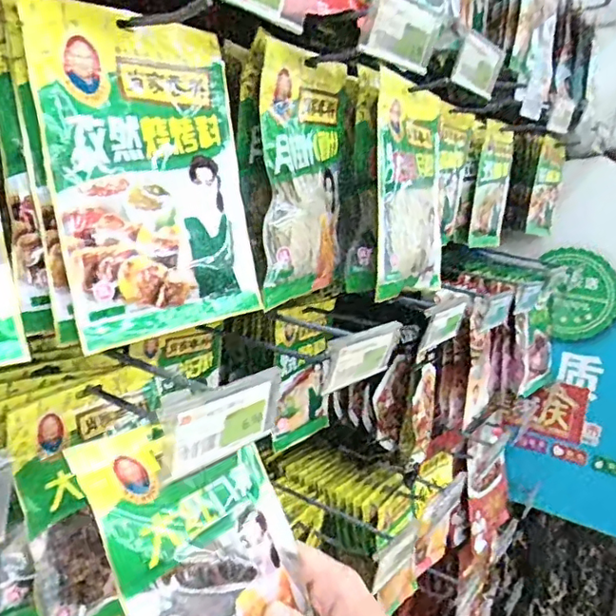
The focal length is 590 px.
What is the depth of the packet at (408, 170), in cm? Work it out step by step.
Opposite edges: (395, 72), (394, 298)
True size ≈ 23.8 cm
Apparent size = √((395 - 394)² + (298 - 72)²) = 226 px
Depth = focal length · true size / apparent size = 590 · 23.8 / 226 = 62.1 cm
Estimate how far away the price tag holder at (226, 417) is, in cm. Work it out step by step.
Opposite edges: (161, 439), (277, 409)
True size ≈ 7.4 cm
Apparent size = √((277 - 161)² + (439 - 409)²) = 120 px
Depth = focal length · true size / apparent size = 590 · 7.4 / 120 = 36.4 cm
